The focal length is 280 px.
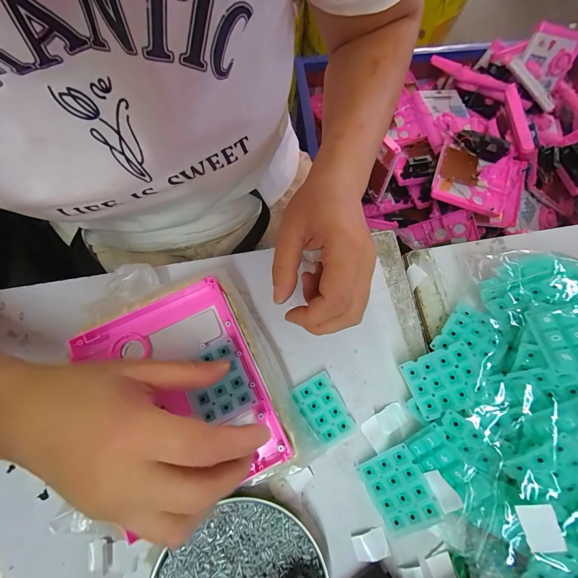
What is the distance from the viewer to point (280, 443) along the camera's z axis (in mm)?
226

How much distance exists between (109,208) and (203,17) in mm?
146

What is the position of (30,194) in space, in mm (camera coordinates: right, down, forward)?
(-177, -65, 196)

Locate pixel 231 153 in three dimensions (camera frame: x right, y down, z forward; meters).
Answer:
(-0.046, -0.110, 0.230)

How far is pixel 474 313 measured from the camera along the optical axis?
10.57 inches

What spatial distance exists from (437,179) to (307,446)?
1.744 ft

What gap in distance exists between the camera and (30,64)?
0.498 ft

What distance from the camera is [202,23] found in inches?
5.92

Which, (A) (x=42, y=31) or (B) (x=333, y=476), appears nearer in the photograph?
(A) (x=42, y=31)

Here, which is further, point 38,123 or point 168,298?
point 168,298

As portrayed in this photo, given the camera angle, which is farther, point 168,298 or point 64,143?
point 168,298

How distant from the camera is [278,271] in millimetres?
215

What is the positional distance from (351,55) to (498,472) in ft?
1.285

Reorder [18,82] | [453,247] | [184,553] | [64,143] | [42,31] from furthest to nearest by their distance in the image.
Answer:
[453,247] → [184,553] → [64,143] → [18,82] → [42,31]

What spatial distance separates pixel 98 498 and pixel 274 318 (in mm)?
187

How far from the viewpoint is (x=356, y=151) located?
0.796ft

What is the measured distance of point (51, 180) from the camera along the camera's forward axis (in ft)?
0.639

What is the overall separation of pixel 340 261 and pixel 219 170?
13.1 cm

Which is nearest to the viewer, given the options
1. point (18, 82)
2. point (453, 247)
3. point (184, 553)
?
point (18, 82)

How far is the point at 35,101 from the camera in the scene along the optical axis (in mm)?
169

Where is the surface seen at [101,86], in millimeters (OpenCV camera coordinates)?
(-110, -119, 168)

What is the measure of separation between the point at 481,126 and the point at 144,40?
28.10 inches

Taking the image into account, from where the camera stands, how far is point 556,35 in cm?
69.3
